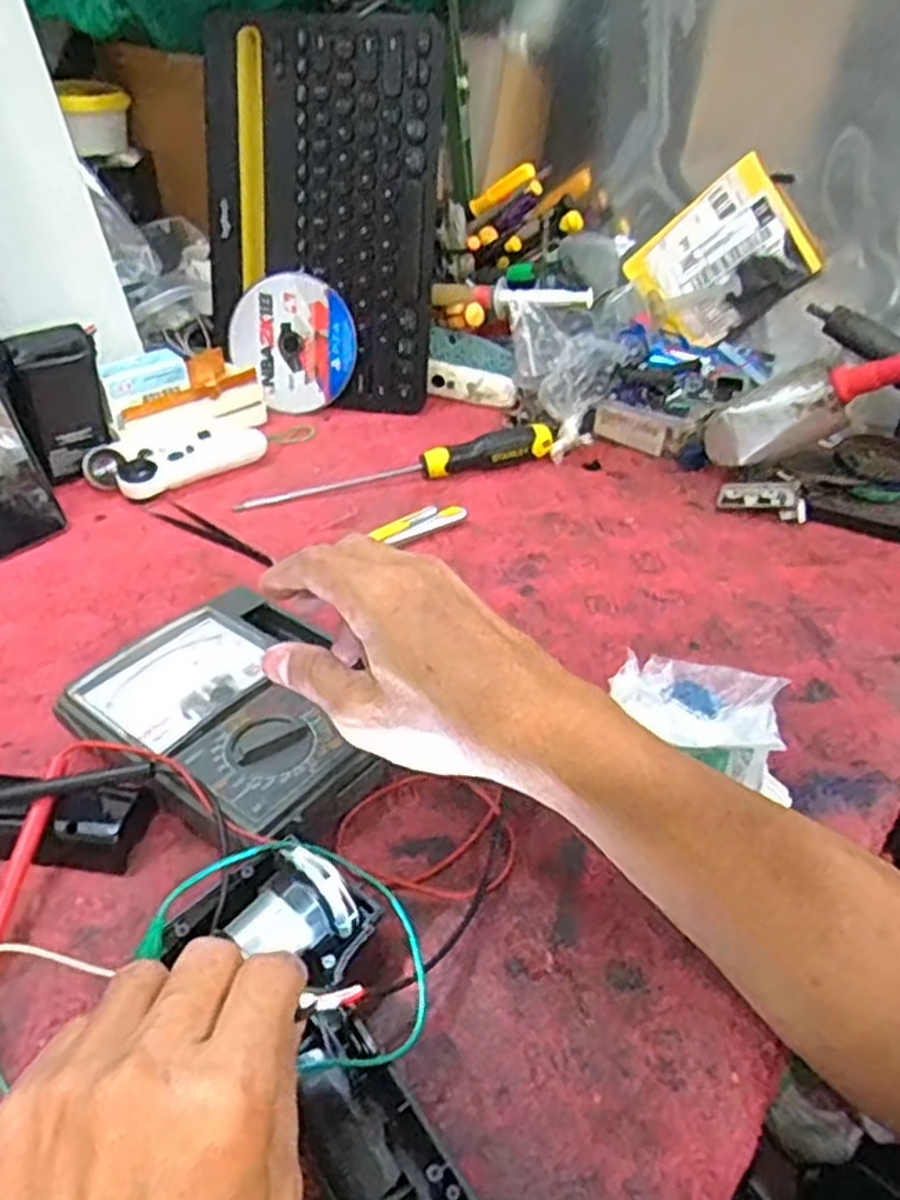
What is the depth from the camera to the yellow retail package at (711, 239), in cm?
72.9
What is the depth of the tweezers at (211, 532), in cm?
60.0
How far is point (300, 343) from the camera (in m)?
0.740
